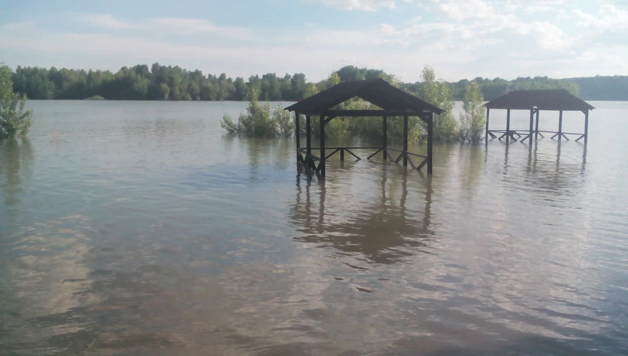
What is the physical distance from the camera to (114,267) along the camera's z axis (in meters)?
9.27

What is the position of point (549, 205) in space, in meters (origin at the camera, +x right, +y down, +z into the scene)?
(6.76, 0.80, 15.04)

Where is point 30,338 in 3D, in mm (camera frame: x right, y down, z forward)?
(-3552, 2013, 6551)

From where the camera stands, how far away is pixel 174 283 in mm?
8539

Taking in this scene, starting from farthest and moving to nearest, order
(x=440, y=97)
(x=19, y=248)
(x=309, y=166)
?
(x=440, y=97) → (x=309, y=166) → (x=19, y=248)

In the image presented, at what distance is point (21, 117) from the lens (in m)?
35.2

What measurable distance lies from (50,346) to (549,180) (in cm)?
1853

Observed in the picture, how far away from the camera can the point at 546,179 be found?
2047cm

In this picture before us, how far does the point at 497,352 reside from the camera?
6340 millimetres

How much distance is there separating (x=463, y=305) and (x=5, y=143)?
106ft

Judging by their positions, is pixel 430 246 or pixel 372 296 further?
pixel 430 246

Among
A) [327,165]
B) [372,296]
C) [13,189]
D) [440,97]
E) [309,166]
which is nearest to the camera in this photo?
[372,296]

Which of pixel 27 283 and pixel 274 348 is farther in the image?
pixel 27 283

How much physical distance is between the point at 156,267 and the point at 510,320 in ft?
19.4

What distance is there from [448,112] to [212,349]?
3411cm

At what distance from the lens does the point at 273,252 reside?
1027 cm

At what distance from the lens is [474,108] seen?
38.4m

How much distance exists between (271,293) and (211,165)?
53.0 ft

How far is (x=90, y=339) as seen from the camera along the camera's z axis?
6539 millimetres

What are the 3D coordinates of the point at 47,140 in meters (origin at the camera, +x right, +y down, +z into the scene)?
(-17.62, -2.51, 34.62)

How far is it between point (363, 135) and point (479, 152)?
1256 centimetres

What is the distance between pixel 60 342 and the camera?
21.2 ft
